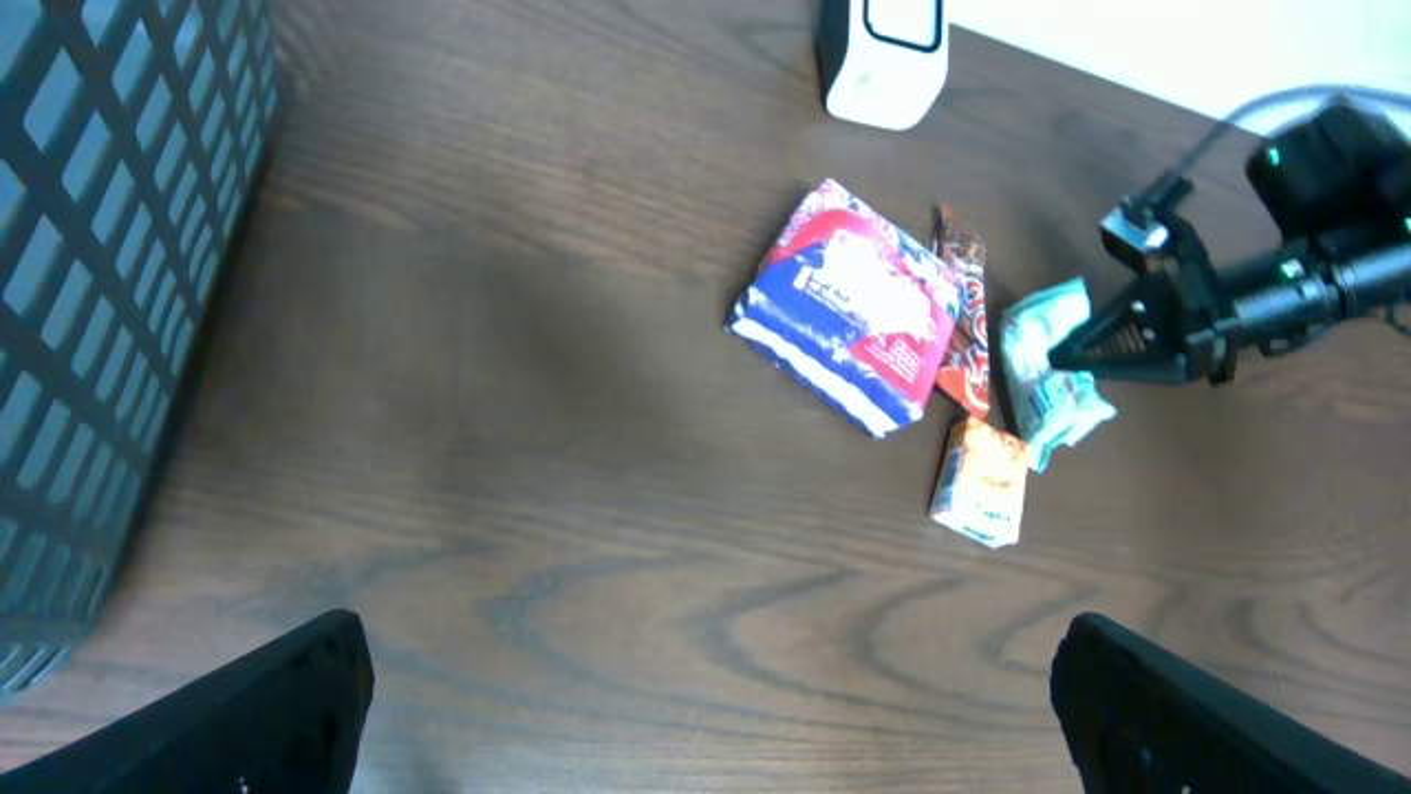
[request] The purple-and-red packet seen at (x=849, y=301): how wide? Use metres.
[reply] I'd estimate 0.135 m.
